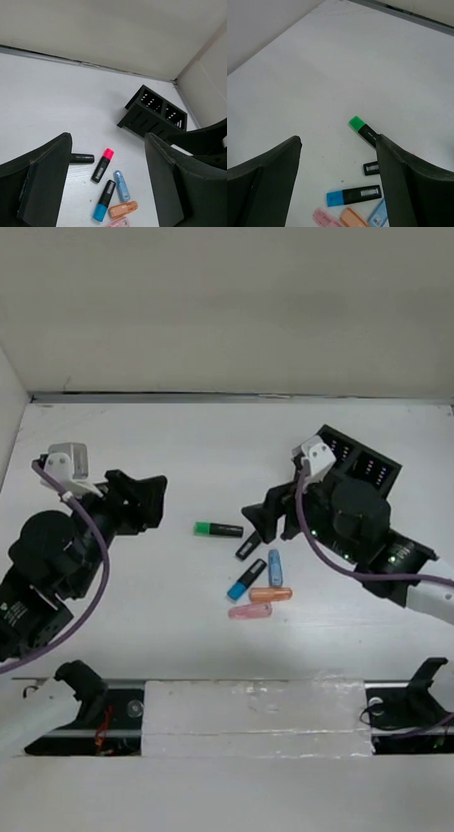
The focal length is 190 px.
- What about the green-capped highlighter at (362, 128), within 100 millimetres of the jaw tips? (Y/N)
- N
